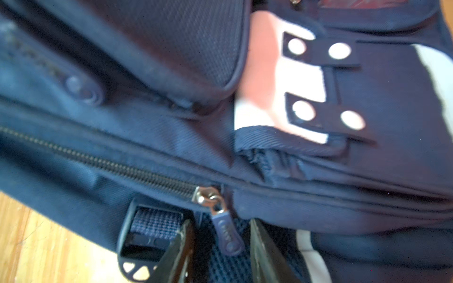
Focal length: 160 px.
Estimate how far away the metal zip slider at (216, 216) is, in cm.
8.2
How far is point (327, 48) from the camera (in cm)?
12.5
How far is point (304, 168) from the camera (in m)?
0.09
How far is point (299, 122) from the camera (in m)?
0.09
